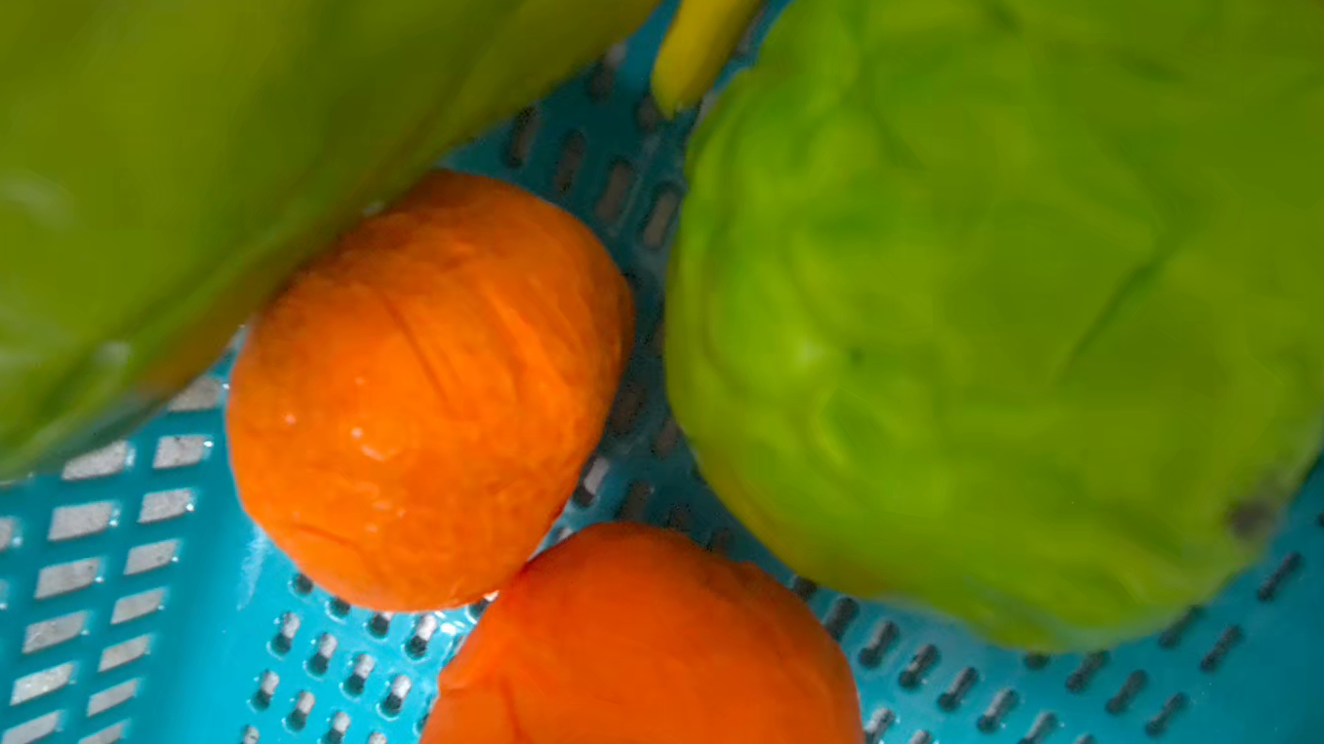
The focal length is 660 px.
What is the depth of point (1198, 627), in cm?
12.1
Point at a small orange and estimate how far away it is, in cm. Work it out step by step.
Pixel: (431, 361)
Opposite edges: (315, 581), (530, 194)
Size in the image = √((530 - 315)² + (581 - 194)²) = 443 px
Actual size ≈ 5.2 cm
Depth = focal length · actual size / size in the image = 660 · 5.2 / 443 = 7.7 cm
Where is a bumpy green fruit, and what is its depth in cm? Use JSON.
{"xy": [1068, 175], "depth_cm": 4.9}
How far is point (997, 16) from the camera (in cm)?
5.3
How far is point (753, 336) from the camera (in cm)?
6.4
